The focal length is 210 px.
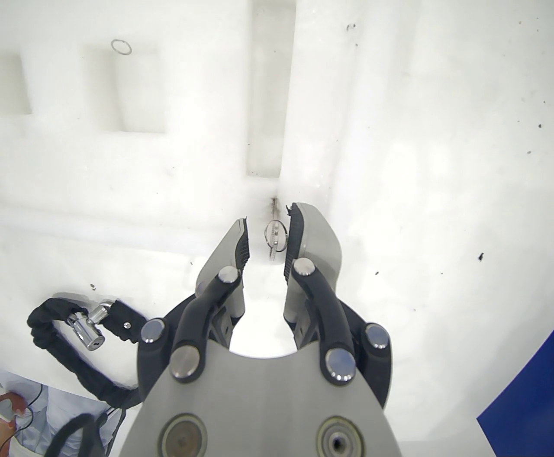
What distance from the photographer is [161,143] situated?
158 millimetres

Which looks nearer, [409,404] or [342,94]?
[342,94]

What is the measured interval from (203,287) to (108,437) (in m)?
0.897

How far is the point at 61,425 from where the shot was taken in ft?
1.696

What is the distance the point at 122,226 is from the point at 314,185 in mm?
180

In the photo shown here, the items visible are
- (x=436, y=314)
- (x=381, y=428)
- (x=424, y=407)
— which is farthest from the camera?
(x=424, y=407)

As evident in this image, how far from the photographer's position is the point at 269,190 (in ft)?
0.553

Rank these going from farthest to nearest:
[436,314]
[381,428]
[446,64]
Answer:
[436,314], [446,64], [381,428]

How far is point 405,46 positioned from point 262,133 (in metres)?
0.109

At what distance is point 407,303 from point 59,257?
1.223 feet

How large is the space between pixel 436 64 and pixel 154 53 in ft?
0.616

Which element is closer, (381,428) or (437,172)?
(381,428)

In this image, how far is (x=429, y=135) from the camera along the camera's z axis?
13.9 cm

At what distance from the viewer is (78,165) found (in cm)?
17.1

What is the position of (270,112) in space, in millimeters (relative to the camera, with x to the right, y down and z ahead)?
(2, -80, 148)

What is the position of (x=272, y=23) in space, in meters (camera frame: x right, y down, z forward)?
(0.004, -0.129, 0.126)

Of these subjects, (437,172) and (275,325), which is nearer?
(437,172)

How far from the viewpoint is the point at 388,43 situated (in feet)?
0.397

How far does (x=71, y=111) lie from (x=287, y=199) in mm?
184

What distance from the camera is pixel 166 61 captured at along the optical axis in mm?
136

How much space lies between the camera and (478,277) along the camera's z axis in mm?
177

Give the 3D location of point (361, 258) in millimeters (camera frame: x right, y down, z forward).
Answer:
(84, 32, 183)

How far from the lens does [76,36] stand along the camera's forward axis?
13.1cm
